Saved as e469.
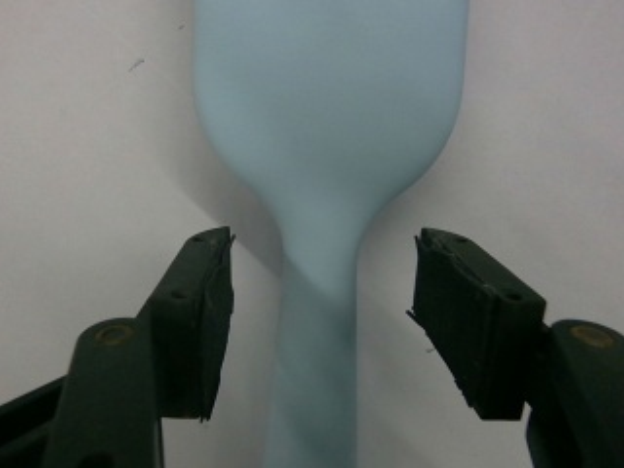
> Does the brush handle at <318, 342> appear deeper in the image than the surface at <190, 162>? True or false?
False
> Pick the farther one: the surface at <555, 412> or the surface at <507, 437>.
The surface at <507, 437>
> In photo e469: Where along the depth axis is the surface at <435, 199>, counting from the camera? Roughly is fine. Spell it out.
Fifteen centimetres
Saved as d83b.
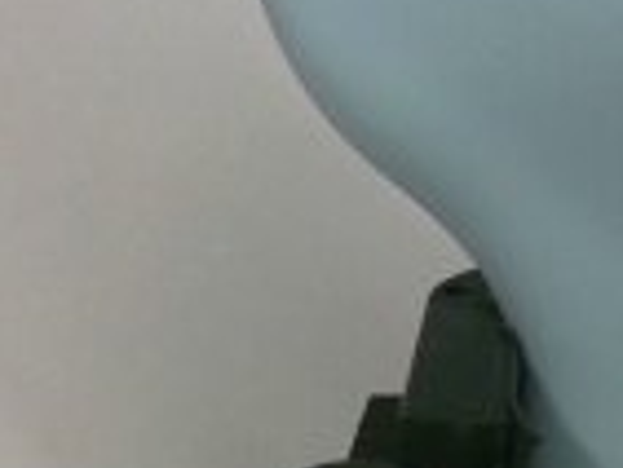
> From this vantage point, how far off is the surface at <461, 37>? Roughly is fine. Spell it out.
Seven centimetres
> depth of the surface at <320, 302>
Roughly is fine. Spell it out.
Twenty-one centimetres
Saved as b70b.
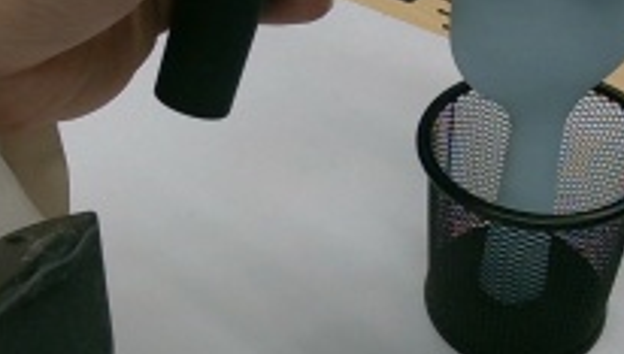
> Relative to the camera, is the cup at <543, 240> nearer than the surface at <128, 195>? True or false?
True
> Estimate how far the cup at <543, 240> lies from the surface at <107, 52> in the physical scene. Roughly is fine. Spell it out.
Fifteen centimetres
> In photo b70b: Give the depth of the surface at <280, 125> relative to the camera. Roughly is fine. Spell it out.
Forty-two centimetres
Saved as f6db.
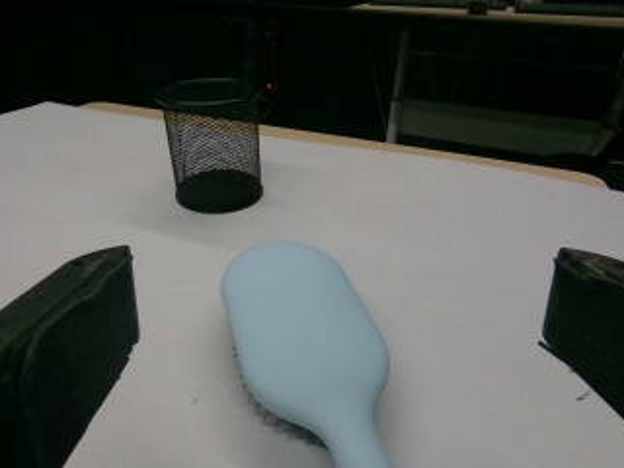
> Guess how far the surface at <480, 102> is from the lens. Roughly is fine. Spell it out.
One hundred eighty-five centimetres
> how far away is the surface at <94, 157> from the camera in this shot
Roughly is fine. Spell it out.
Forty-seven centimetres
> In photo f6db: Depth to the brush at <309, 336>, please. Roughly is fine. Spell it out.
Twenty centimetres
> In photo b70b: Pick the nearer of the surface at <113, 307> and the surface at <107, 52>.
The surface at <107, 52>
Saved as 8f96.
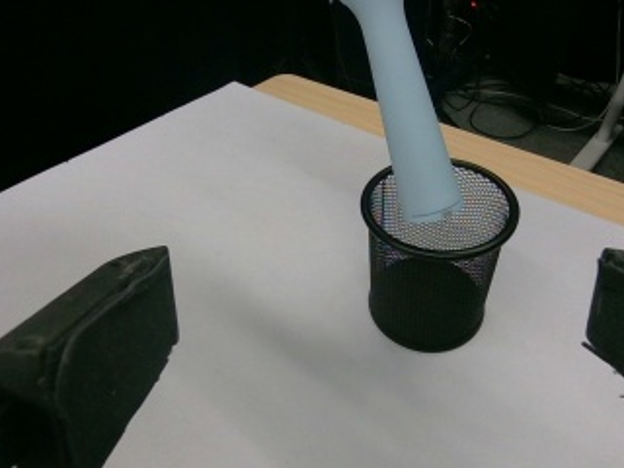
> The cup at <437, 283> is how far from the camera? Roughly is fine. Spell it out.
Twenty-three centimetres
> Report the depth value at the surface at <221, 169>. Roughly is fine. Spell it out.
Forty-six centimetres
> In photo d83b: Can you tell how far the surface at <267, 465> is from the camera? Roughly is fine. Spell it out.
Twenty centimetres
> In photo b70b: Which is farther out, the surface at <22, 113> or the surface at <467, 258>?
The surface at <467, 258>
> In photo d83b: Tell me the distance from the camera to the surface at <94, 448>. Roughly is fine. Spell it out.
Twenty-one centimetres
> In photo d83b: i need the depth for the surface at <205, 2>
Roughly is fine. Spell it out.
Twenty-five centimetres
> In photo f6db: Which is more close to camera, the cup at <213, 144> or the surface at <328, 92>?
The cup at <213, 144>
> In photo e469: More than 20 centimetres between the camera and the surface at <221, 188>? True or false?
False
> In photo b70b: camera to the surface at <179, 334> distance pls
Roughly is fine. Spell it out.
Thirty-one centimetres
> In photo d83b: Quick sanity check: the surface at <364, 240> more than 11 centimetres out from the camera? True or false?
True
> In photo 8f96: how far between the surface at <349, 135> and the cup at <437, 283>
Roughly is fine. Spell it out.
Twenty-nine centimetres
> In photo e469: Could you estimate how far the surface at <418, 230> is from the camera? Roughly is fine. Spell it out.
Fifteen centimetres
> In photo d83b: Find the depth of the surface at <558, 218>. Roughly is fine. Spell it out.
Seven centimetres
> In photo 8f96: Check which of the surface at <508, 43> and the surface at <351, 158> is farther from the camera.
The surface at <508, 43>
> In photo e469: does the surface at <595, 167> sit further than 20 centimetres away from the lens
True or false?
False
